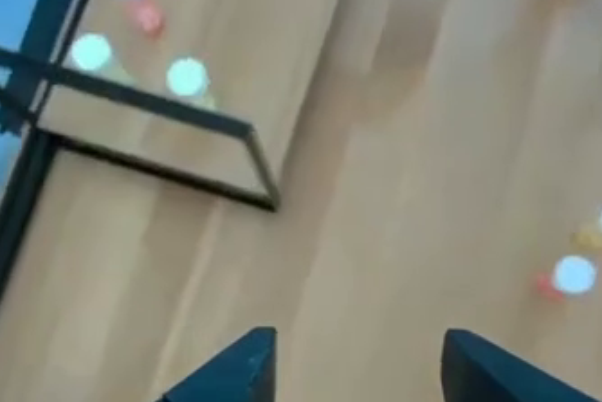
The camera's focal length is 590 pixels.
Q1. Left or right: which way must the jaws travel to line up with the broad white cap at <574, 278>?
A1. right

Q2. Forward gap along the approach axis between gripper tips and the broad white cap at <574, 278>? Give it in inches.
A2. around 11 inches

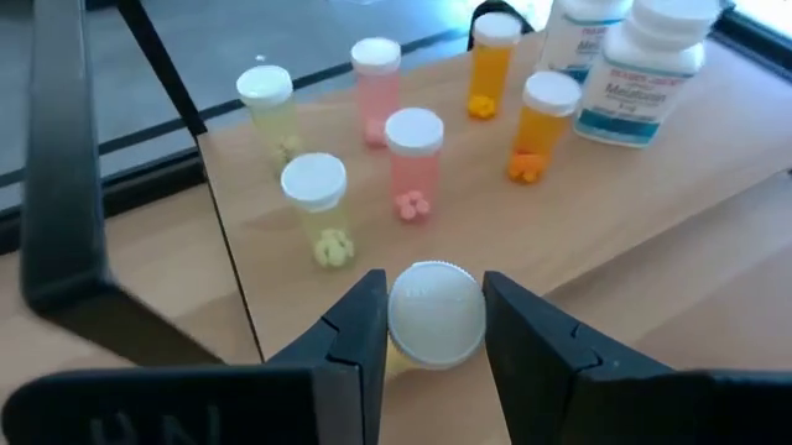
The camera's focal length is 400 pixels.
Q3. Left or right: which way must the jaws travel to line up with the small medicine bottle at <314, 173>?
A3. left

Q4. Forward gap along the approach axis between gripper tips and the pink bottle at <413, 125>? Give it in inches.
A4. around 4 inches

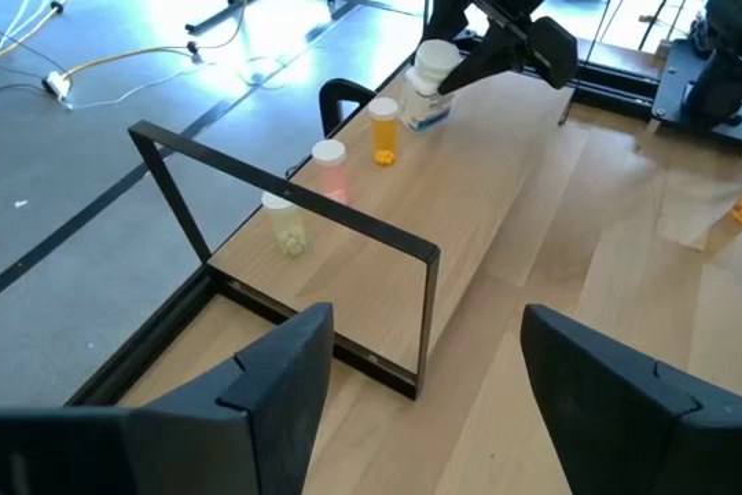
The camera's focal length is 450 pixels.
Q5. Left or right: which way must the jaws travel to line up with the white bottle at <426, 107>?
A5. right

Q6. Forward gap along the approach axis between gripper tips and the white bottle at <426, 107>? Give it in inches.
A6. around 15 inches

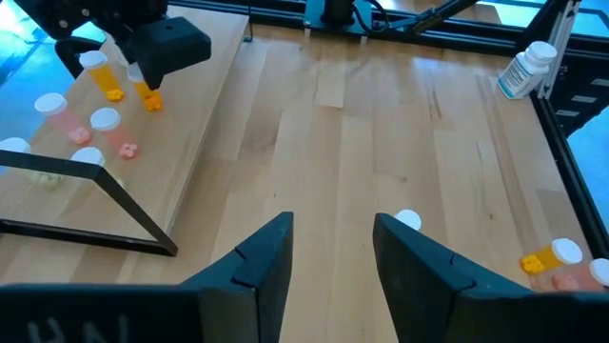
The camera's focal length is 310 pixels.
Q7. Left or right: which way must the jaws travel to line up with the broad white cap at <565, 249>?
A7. right

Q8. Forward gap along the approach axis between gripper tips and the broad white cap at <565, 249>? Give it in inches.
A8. around 7 inches

